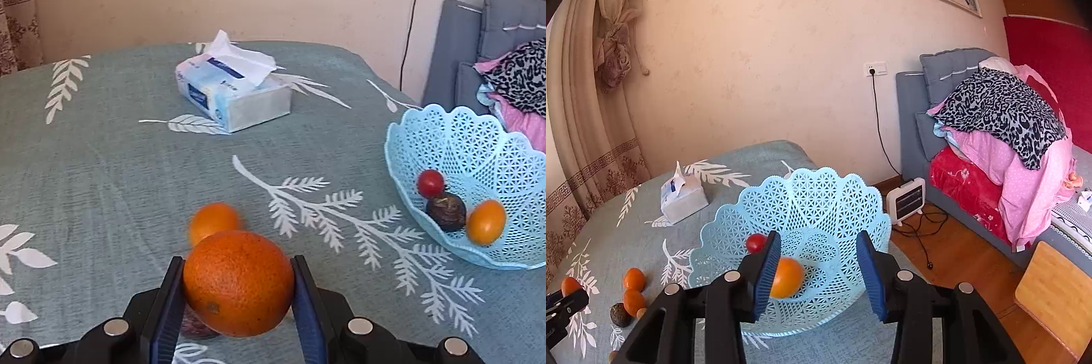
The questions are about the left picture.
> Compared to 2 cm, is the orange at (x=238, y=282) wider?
Yes
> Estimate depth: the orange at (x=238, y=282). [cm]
Its depth is about 9.8 cm.
